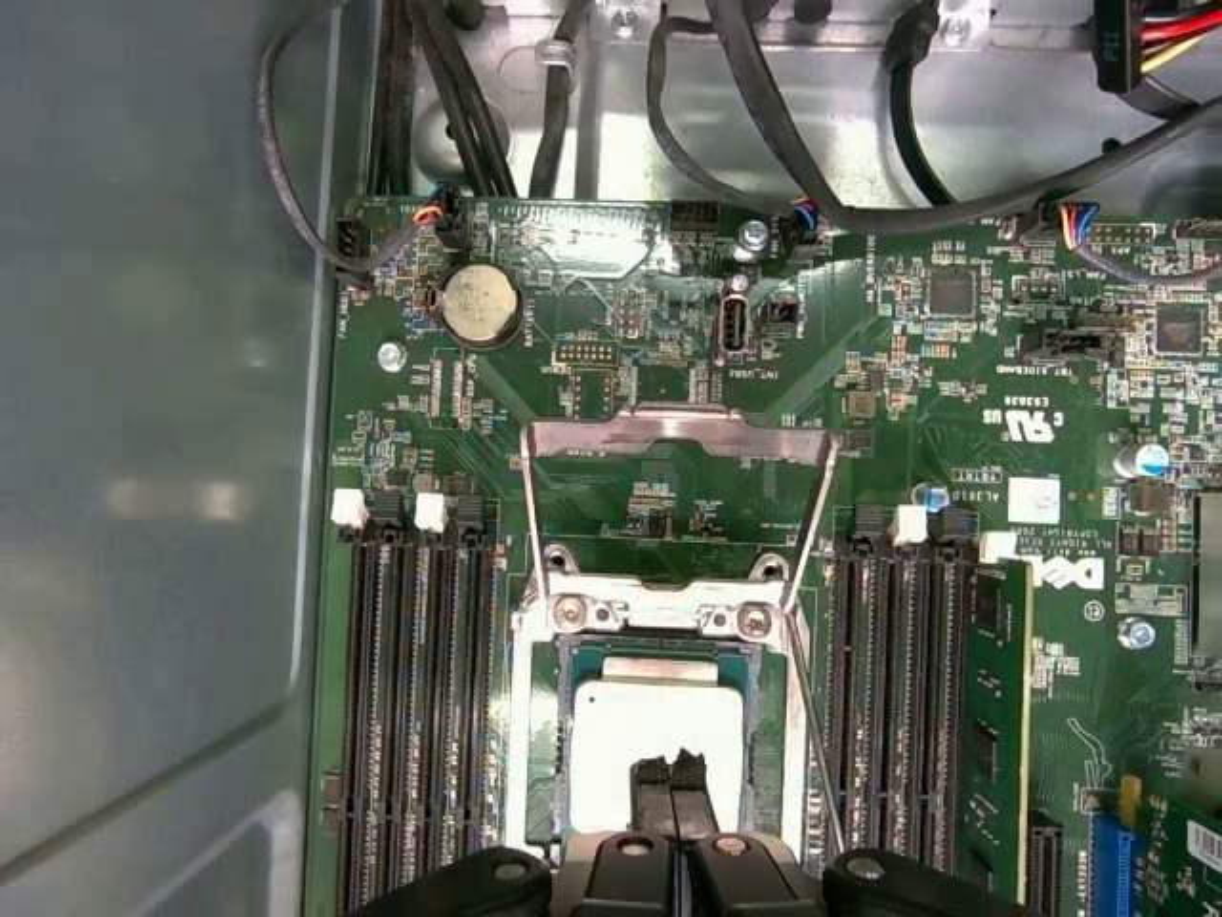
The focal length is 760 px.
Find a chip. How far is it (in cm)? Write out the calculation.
Position in the image: (1177, 323)
Edge pixels: (1179, 306), (1179, 354)
Size in the image = 354 − 306 = 48 px
Real size ≈ 1.2 cm
Distance = focal length × real size ÷ size in the image = 760 × 1.2 ÷ 48 = 19.0 cm
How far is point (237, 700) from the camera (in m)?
0.166
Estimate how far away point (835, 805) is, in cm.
19.1
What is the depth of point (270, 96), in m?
0.162
